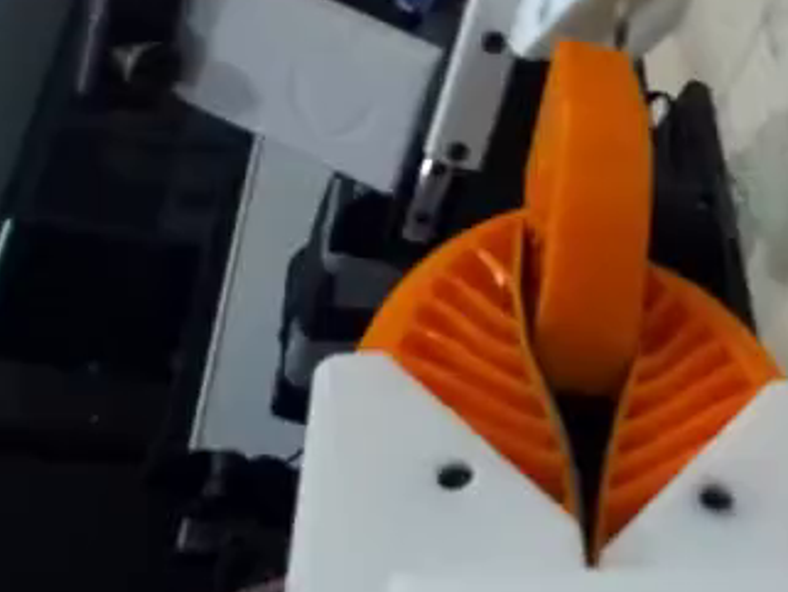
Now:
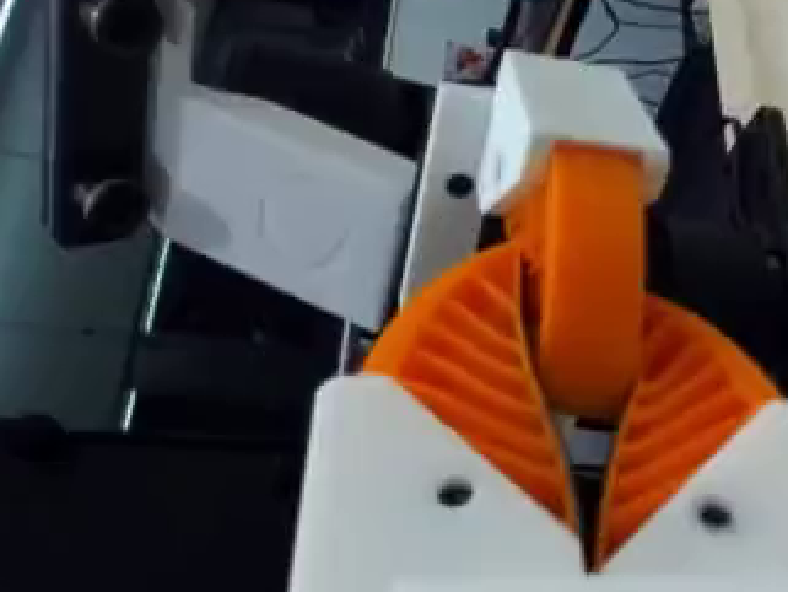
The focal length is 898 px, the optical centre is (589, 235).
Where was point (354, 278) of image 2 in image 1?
[376, 142]
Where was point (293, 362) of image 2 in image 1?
[138, 386]
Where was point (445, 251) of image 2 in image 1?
[474, 107]
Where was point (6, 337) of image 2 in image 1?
out of view
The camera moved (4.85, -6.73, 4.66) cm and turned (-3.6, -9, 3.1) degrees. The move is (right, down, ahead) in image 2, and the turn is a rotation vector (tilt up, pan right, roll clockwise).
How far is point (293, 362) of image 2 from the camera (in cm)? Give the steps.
In image 1: (138, 386)
Lens distortion: small
Without the rotation = (138, 386) rotated by (3.6, 9, -3.1) degrees = (313, 340)
Disparity in y = 340 - 362 = -22 px
Pixels from centre = 340 - 235 = 105 px
Depth = (focal length × move down - pixels from centre × move ahead) / disparity = (898 × (-6.73) - 105 × 4.66) / (-22) = (-6043.54 - 489.3) / (-22) = -6532.84 / (-22) = 296.9 cm
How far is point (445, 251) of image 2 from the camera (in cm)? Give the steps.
In image 1: (474, 107)
Lens distortion: small
Without the rotation = (474, 107) rotated by (3.6, 9, -3.1) degrees = (607, 53)
Disparity in y = 53 - 251 = -198 px
Pixels from centre = 53 - 235 = -182 px
Depth = (focal length × move down - pixels from centre × move ahead) / disparity = (898 × (-6.73) - (-182) × 4.66) / (-198) = (-6043.54 - (-848.12)) / (-198) = -5195.42 / (-198) = 26.2 cm
